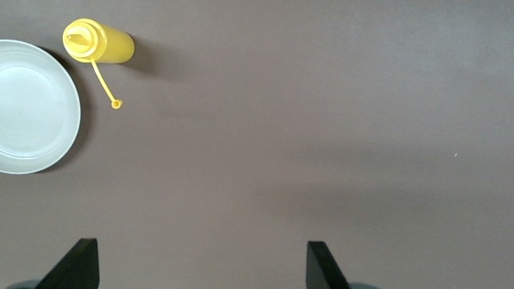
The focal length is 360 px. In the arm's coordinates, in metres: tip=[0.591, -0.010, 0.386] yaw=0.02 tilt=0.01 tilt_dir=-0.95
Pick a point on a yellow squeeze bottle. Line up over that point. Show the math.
Yellow squeeze bottle: pixel (90, 41)
Where the gripper would land: (218, 127)
Gap right in the picture ≈ -0.135 m
Gap up in the picture ≈ 0.117 m
Picture right, in the arm's axes = (cos(yaw), sin(yaw)) = (cos(0.02), sin(0.02)) = (1.000, 0.020)
Picture up, in the arm's axes = (-sin(yaw), cos(yaw)) = (-0.020, 1.000)
Move = gap right × picture right + gap up × picture up = -0.135 × (1.000, 0.020) + 0.117 × (-0.020, 1.000) = (-0.137, 0.114) m
Target = tip + move = (0.591, -0.010) + (-0.137, 0.114) = (0.454, 0.104) m
Length of the move = √((-0.137)² + 0.114²) = 0.178 m
Lined up to begin with (within 0.02 m)? 0.178 ≥ 0.02, so no
